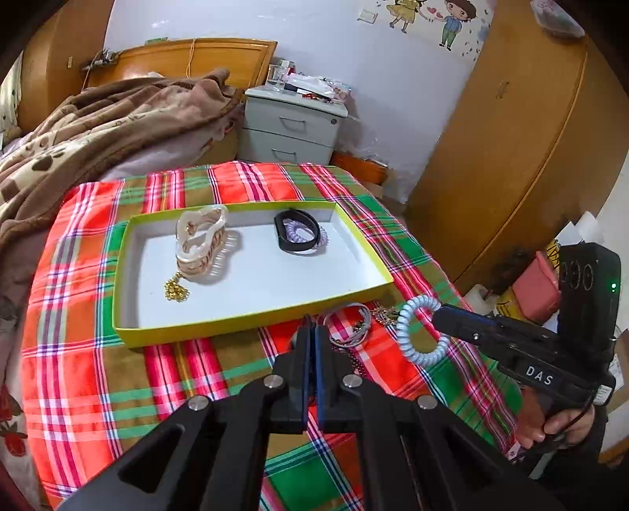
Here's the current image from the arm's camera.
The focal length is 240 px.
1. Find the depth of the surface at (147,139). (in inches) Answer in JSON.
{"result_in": 17}
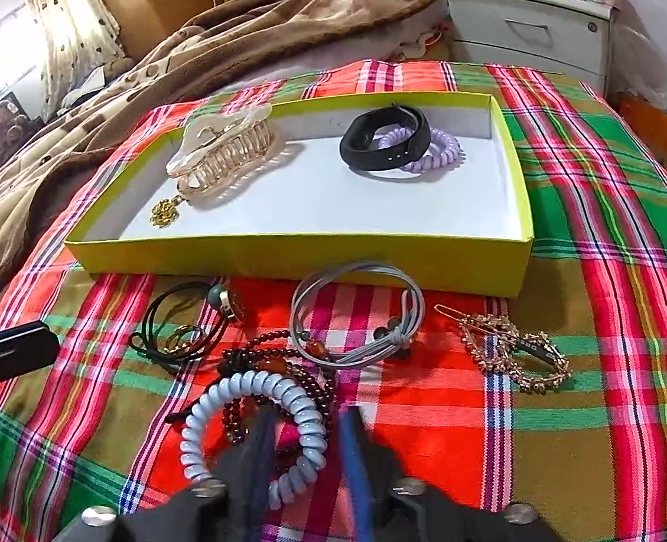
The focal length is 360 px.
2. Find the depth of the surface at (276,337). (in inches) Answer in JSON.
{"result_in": 6}
